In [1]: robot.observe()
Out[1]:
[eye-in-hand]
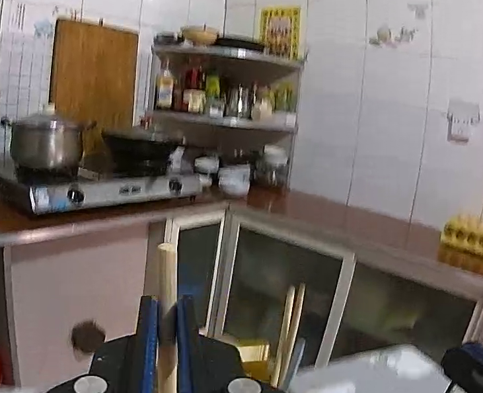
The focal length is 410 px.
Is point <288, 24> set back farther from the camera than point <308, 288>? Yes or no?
Yes.
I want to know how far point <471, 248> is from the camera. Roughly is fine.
1.3 metres.
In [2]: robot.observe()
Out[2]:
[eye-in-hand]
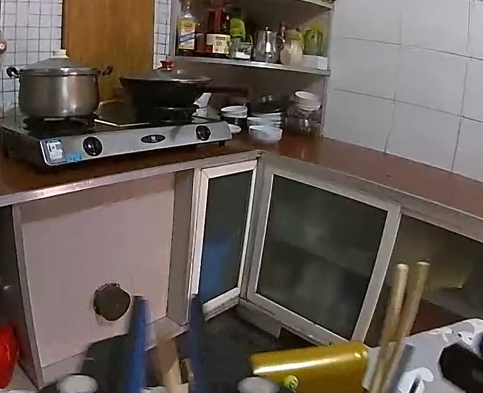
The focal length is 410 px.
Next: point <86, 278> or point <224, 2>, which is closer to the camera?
Point <86, 278>.
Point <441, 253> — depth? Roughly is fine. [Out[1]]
1.3 metres.
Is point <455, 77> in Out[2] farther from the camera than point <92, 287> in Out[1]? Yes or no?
Yes.
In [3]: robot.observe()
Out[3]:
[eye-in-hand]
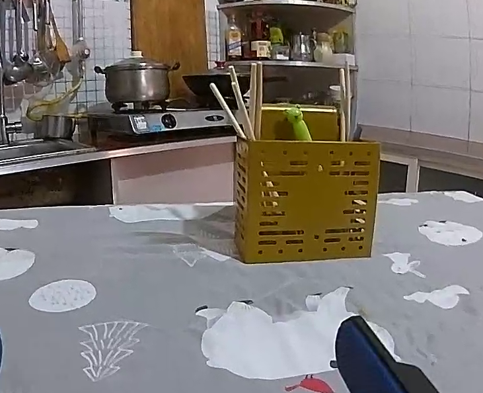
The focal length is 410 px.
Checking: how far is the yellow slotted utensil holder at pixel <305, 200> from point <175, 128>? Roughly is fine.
1.0 metres.
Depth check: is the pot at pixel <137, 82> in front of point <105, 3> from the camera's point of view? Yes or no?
Yes.
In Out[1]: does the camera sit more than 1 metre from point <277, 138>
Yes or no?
Yes.
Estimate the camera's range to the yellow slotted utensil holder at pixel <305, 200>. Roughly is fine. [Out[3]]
0.4 metres.
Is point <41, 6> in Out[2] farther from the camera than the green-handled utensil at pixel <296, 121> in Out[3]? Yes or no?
Yes.
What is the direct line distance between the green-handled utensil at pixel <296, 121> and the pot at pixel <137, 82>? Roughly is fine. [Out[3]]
1.1 metres.
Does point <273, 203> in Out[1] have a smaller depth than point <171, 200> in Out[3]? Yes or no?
No.
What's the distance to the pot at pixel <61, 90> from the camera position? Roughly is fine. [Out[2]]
1.0 metres.
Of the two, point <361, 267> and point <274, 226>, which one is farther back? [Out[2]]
Point <274, 226>.
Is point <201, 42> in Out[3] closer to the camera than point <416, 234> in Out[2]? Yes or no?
No.
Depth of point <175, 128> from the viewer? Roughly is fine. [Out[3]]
1.4 metres.
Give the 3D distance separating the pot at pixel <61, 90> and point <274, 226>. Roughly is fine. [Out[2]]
0.9 metres.
